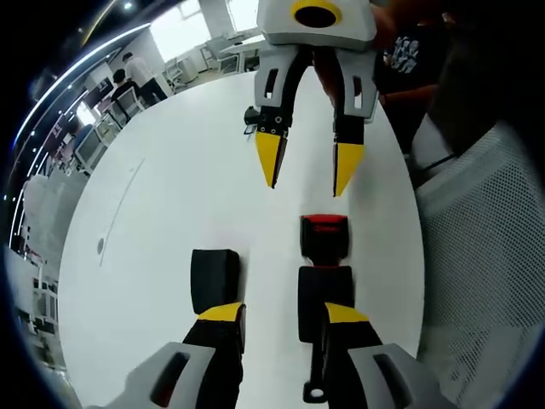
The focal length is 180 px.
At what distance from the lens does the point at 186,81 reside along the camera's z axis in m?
2.663

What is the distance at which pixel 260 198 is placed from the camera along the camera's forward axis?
22.7 centimetres

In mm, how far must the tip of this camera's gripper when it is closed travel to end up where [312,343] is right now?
79

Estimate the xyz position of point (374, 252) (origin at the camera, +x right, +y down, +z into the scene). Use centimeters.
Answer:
(10.1, 3.8, 17.5)

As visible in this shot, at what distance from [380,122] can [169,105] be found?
70.0cm

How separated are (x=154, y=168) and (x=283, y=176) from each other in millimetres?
288

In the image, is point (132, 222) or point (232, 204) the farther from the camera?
point (132, 222)

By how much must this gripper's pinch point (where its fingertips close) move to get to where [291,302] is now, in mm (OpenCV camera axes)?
(7, 27, 53)

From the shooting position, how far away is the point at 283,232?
202mm

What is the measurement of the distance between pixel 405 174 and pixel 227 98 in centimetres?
44.3

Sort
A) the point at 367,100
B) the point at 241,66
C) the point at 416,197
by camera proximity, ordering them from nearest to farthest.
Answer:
the point at 367,100 < the point at 416,197 < the point at 241,66

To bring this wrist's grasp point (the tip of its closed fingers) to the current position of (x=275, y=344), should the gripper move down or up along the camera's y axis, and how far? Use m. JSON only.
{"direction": "down", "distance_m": 0.071}

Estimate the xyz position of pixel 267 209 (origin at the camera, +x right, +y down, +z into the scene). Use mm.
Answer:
(-16, -10, 218)

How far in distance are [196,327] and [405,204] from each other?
24.4 centimetres

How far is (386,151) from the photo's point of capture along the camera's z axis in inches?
9.11

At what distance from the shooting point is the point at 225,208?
229 millimetres

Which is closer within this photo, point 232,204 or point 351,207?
point 351,207

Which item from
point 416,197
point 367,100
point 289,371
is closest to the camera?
point 367,100

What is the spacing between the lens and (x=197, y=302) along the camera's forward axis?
6.23 inches

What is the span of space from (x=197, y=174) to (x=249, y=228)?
0.142 m

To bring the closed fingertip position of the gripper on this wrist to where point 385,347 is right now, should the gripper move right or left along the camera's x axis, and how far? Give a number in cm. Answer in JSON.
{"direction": "right", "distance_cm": 3.8}

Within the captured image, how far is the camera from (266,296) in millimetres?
174

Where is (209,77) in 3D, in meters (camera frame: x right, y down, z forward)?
(-1.399, -2.731, 2.508)

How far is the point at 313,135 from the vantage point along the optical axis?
26.3 centimetres

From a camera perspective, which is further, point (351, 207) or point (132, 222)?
point (132, 222)

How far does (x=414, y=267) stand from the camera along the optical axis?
0.518ft

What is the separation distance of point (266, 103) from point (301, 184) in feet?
0.399
